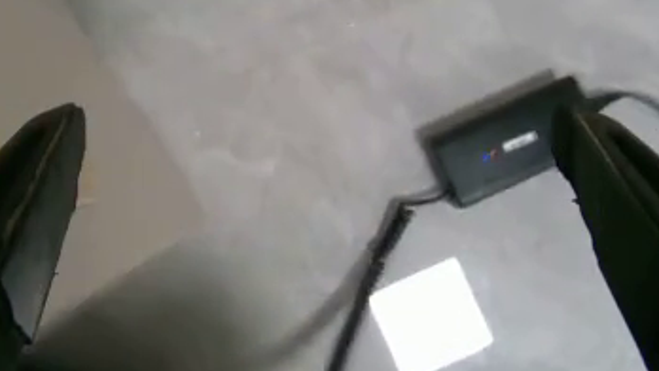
**The surface at (521,167) is how far from the surface at (190,123)? Report lengths in inches. A rough figure will do. Write numbers in words.**
seventeen inches

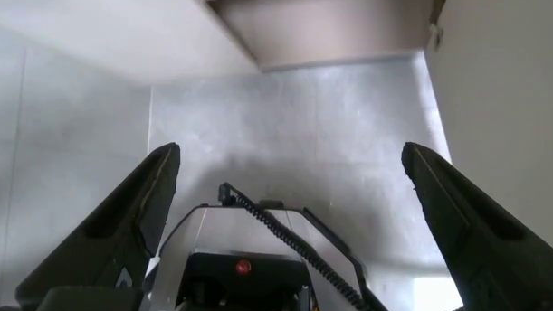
**The surface at (213,200) is how far from the surface at (118,14)? Report lengths in inches. A rough figure will do. Write numbers in words.**
twenty-two inches

